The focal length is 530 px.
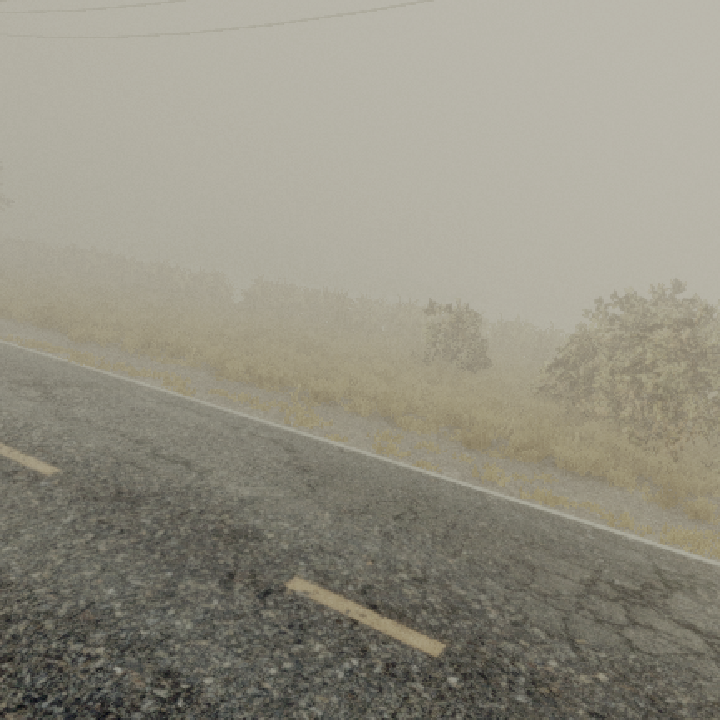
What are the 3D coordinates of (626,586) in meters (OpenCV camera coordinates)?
(2.79, 2.38, 5.23)

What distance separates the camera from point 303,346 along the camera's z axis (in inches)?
681

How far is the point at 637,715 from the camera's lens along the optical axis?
11.6 feet

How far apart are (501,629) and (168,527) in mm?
3399

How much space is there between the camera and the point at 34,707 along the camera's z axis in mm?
3462

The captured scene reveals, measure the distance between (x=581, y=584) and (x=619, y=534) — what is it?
176 centimetres

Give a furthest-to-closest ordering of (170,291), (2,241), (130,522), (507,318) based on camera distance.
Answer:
(507,318) > (2,241) > (170,291) > (130,522)

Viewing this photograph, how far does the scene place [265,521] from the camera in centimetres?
591

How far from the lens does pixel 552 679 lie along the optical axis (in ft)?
12.6

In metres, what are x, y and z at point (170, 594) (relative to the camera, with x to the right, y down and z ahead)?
(-1.54, 1.95, 4.57)

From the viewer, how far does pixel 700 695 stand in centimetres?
375

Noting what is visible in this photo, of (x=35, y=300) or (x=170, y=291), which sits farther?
(x=170, y=291)

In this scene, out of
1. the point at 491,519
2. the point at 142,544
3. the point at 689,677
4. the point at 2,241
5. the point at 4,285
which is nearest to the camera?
the point at 689,677

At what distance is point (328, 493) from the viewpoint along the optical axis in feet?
22.3

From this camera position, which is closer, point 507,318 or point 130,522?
point 130,522

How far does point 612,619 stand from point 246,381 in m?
9.88

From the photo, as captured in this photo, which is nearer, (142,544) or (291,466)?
(142,544)

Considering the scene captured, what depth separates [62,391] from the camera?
9.97 m

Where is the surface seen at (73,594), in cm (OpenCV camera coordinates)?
(-225, 189, 451)

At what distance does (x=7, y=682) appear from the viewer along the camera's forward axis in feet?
11.9

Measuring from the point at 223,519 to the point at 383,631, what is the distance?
2.34m
